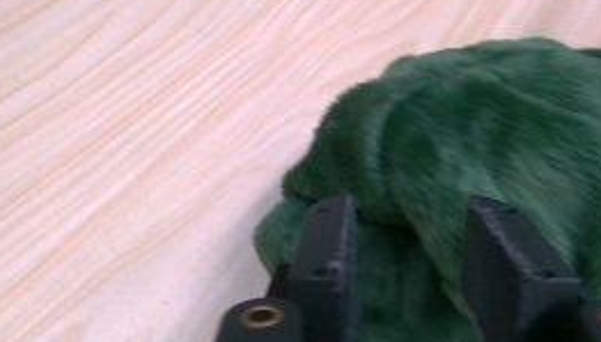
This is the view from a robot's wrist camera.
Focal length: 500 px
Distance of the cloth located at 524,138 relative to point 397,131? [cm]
3.5 cm
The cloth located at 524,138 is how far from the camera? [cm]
13.3 cm
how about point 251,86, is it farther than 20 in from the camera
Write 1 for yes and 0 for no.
0
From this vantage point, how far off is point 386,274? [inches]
6.1 in
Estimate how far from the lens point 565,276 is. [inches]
2.7 in
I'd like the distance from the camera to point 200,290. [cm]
19.7 cm
